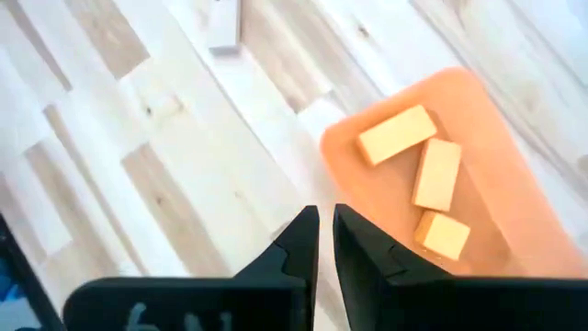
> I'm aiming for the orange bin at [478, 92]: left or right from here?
right
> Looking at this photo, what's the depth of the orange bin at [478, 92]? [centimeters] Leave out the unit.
28.1
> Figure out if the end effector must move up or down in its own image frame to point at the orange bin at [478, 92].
up
